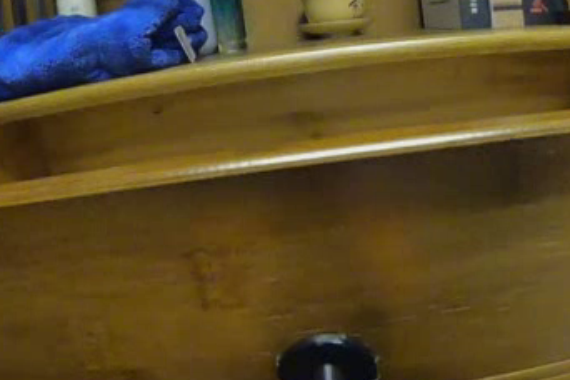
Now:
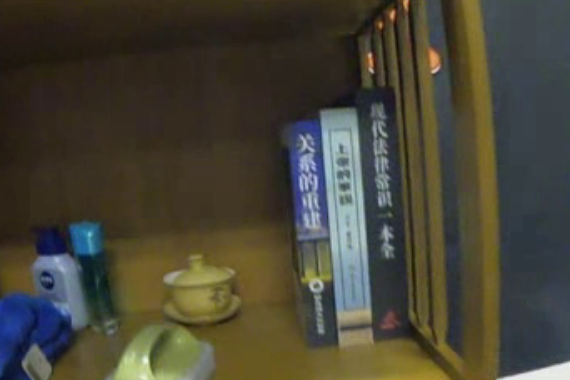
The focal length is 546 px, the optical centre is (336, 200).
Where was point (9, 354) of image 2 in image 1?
[162, 18]
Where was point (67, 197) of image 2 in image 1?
out of view
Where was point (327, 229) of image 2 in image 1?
out of view
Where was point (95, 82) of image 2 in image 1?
out of view
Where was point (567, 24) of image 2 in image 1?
out of view
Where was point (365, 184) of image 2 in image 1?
out of view
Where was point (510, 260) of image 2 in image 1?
out of view
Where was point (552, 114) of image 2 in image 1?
out of view
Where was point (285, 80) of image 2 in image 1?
out of view
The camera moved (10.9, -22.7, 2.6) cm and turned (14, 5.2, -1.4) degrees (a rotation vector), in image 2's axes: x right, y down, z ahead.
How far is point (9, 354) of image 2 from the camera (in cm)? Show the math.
In image 1: (162, 18)
Lens distortion: too large to triangulate
Depth ~ 39.9 cm
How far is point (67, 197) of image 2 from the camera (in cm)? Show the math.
In image 1: out of view, so can't triangulate
Depth ~ 66.5 cm
